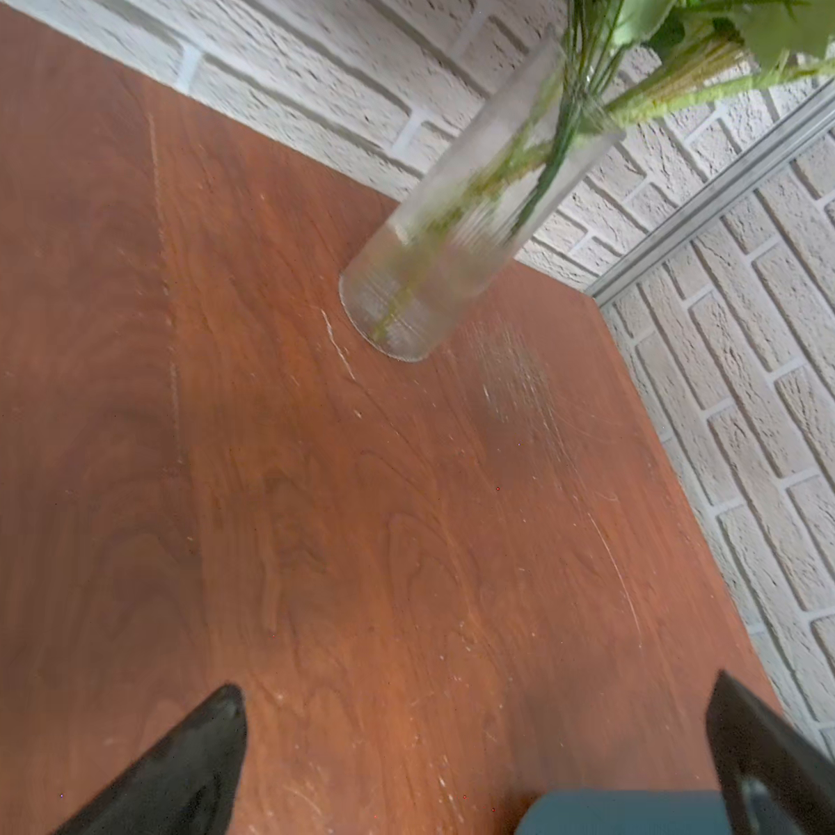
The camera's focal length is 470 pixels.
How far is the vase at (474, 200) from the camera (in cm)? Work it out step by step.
True size ≈ 7.1 cm
Edge pixels: (434, 165), (523, 243)
Size in pixels = √((523 − 434)² + (243 − 165)²) = 118 px
Depth = focal length × true size ÷ size in pixels = 470 × 7.1 ÷ 118 = 28.3 cm
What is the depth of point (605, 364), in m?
0.640
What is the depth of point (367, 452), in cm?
29.8
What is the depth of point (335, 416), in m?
0.293
